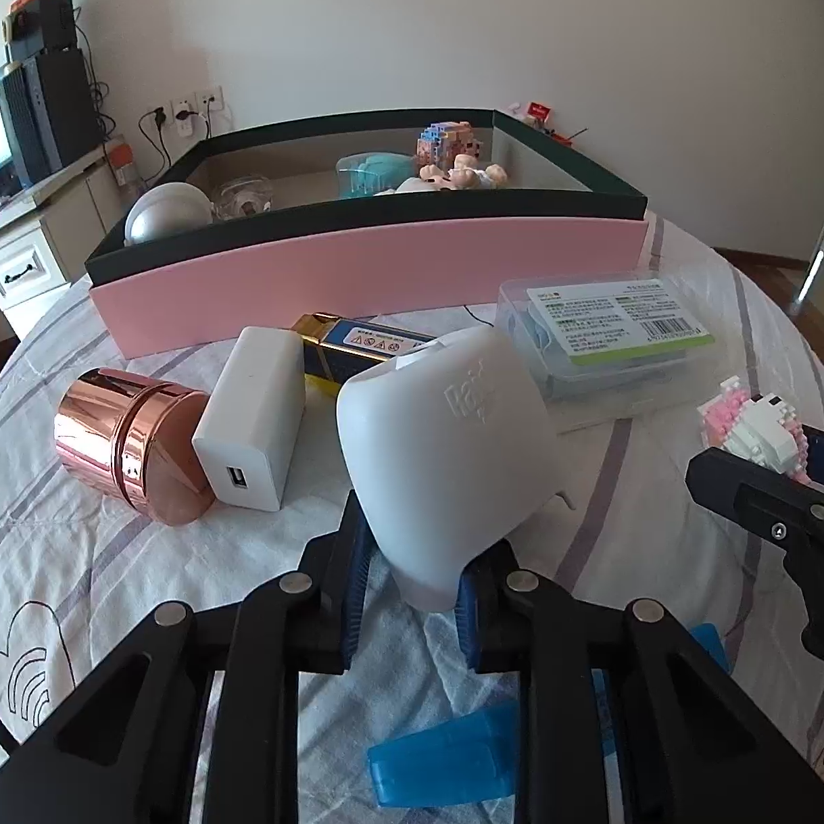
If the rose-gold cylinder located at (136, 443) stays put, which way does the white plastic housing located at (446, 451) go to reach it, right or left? Left.
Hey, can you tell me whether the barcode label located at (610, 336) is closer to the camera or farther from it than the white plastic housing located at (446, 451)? Farther.
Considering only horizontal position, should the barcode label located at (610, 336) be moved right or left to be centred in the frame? Left.
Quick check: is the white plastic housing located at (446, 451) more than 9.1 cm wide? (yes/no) No.
